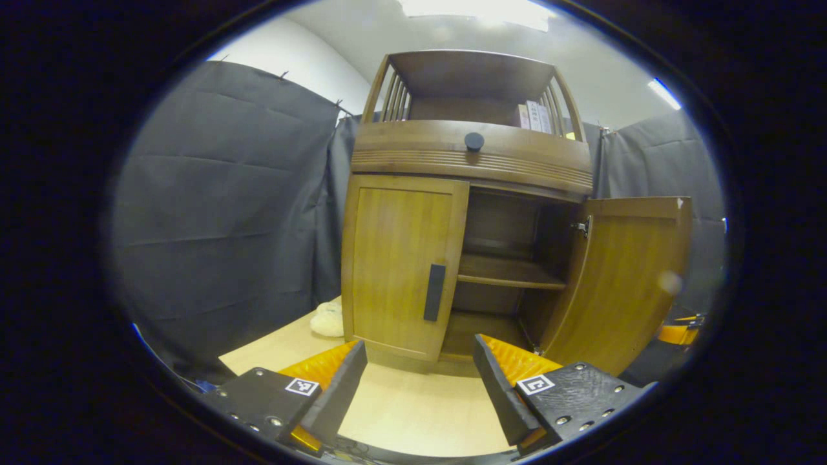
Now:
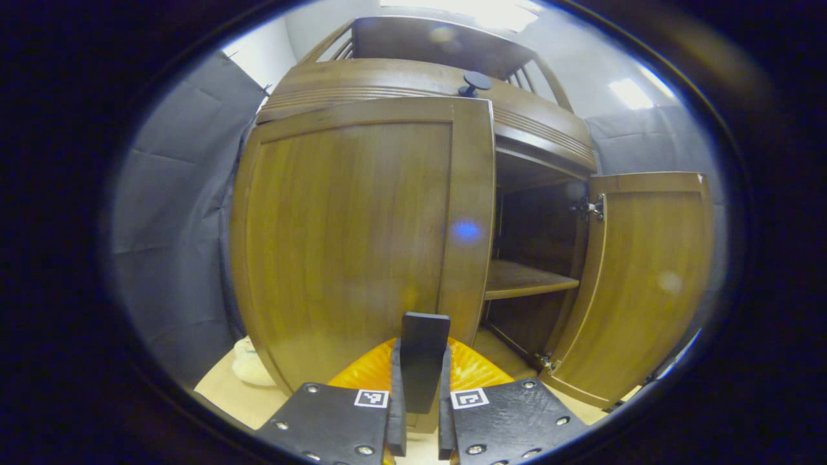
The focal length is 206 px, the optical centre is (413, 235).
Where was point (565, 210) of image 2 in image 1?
[568, 225]
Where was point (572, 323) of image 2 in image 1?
[557, 319]
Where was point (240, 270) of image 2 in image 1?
[346, 251]
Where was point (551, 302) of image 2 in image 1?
[551, 299]
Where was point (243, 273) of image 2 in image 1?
[348, 253]
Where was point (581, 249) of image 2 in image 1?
[572, 259]
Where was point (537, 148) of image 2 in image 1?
[527, 182]
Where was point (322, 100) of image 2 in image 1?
[387, 160]
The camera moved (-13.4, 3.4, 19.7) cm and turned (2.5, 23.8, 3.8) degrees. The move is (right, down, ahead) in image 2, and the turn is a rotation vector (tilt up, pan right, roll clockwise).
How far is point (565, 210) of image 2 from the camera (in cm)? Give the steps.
Match in image 1: (568, 225)
Lens distortion: too large to triangulate
Depth: about 36.1 cm
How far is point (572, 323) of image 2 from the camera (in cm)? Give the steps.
Match in image 1: (557, 319)
Lens distortion: too large to triangulate
Depth: about 29.4 cm
